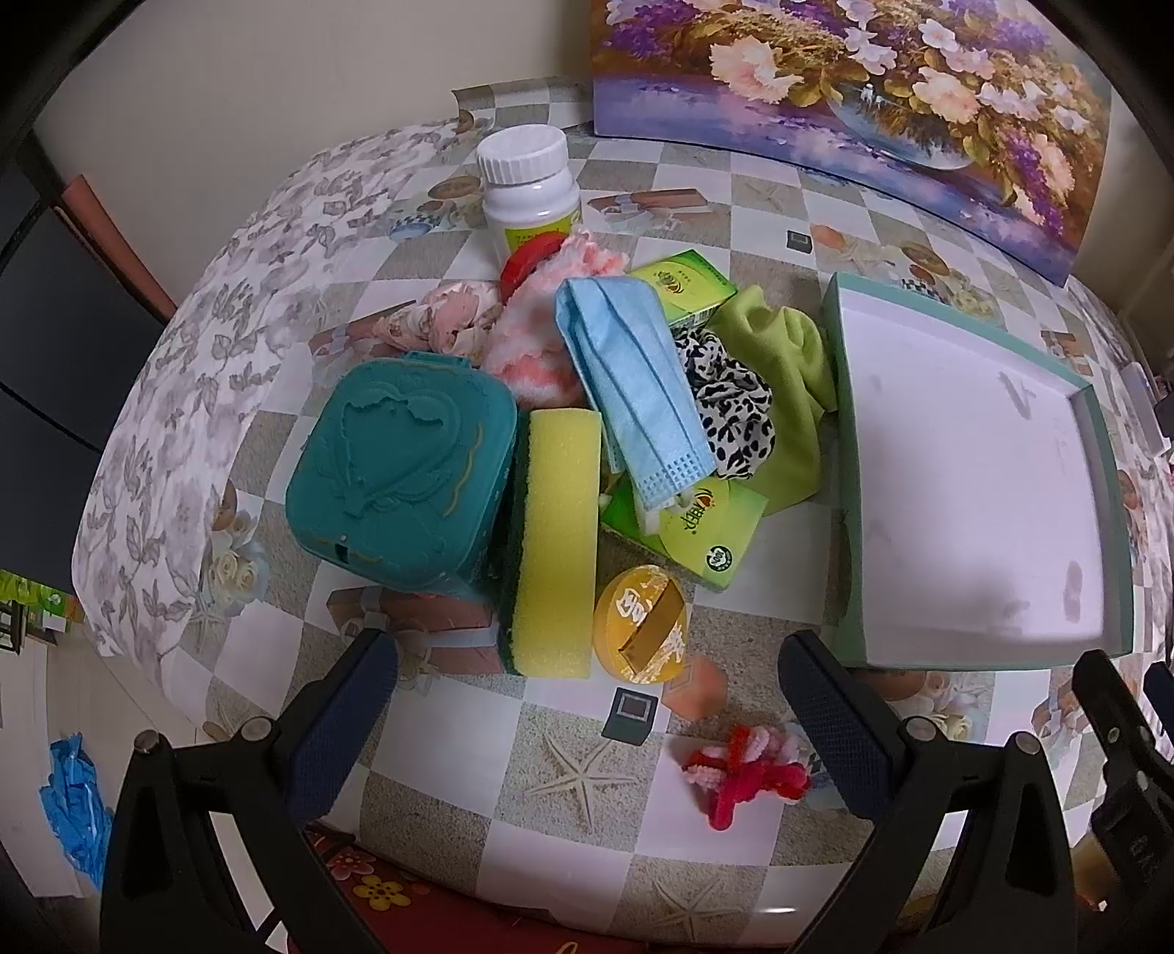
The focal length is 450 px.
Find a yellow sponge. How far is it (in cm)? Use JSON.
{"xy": [558, 544], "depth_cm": 14.5}
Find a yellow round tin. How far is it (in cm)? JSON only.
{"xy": [643, 624], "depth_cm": 17.1}
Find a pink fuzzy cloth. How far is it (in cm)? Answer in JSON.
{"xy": [529, 346], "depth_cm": 20.0}
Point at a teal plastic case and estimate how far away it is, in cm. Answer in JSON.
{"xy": [397, 470], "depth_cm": 13.8}
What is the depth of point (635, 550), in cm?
21.2
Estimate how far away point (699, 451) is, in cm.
16.1
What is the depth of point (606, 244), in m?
0.285
